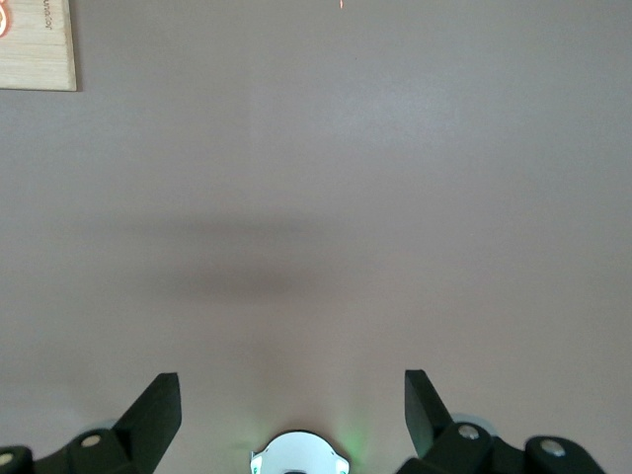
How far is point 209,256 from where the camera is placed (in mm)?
665

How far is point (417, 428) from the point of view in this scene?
13.3cm

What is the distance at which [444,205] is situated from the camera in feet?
2.061

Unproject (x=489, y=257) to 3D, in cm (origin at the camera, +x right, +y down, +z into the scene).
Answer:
(28.9, 3.2, 64.3)

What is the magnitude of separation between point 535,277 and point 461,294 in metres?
0.127

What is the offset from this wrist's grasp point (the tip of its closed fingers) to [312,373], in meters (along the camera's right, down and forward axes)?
(0.000, 0.190, 0.542)

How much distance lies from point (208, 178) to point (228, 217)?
2.87 inches

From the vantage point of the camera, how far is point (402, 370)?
0.696m

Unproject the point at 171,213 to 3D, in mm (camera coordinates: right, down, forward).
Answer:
(-252, -42, 652)

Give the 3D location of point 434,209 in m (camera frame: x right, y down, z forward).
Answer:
(0.191, -0.047, 0.630)

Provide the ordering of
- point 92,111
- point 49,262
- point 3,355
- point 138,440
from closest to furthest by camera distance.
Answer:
point 138,440 < point 92,111 < point 49,262 < point 3,355

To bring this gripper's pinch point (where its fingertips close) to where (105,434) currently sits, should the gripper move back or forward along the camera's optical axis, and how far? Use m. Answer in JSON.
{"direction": "back", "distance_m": 0.059}

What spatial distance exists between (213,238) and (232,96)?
23.6 cm

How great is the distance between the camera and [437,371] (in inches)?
27.28

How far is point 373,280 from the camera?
66.1 cm

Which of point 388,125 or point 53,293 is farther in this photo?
point 53,293

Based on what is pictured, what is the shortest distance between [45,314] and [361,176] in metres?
0.632

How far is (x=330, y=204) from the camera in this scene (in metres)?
0.636

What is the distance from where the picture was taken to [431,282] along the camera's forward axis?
0.657 m

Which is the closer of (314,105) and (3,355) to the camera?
(314,105)

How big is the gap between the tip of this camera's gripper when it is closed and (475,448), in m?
0.084

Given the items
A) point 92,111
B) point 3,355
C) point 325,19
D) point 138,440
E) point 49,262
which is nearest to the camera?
point 138,440

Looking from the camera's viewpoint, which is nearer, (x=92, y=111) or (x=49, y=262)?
(x=92, y=111)

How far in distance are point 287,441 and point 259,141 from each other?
0.546 meters

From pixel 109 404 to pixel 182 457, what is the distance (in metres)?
0.179

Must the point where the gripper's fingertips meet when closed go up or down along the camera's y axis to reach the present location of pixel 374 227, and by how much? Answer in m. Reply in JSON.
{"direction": "up", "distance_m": 0.078}

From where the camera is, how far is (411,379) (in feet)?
0.483
